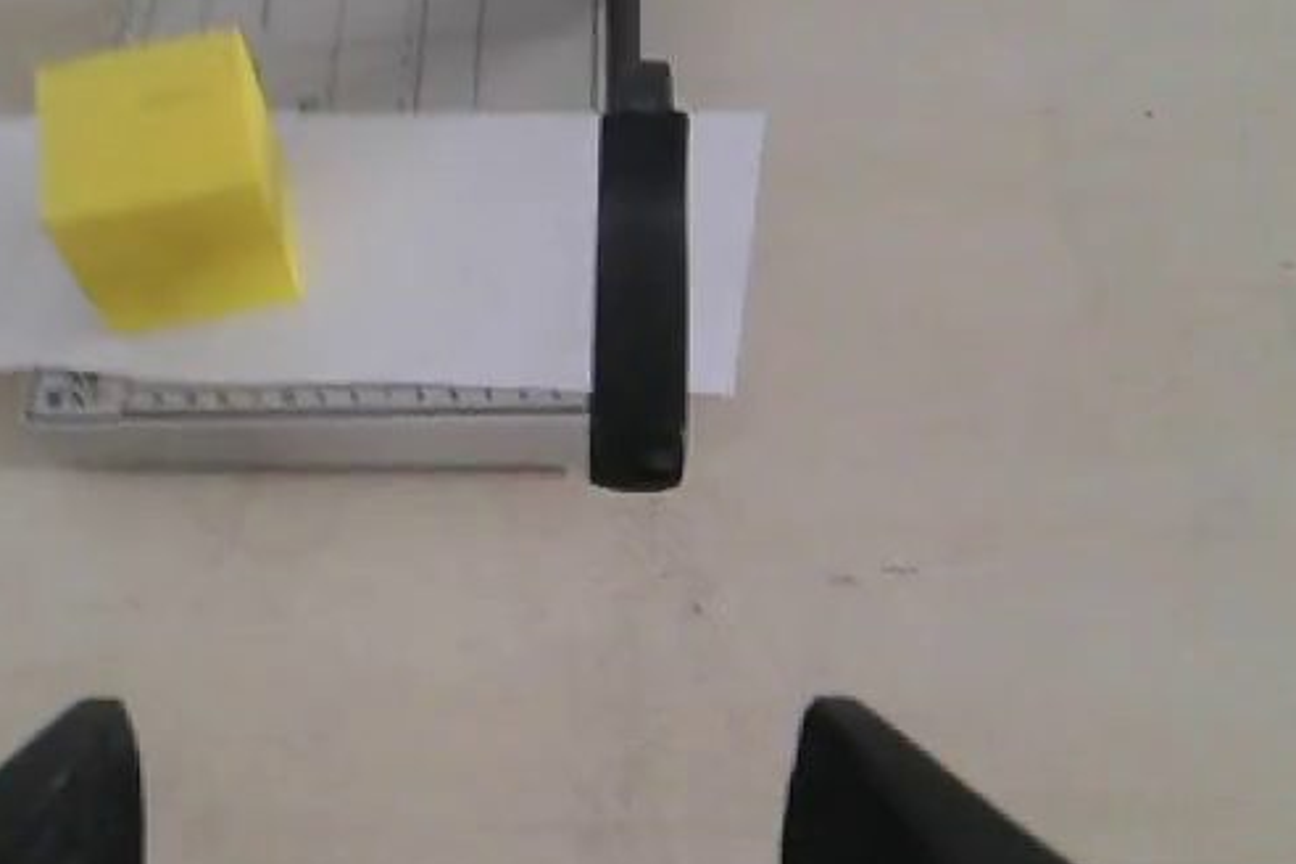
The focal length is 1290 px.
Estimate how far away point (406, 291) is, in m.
0.397
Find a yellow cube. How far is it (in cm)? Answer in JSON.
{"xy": [164, 180], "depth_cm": 35.1}
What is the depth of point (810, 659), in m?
0.369
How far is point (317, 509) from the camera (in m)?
0.409
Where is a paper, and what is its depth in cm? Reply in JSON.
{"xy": [443, 227], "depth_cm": 40.6}
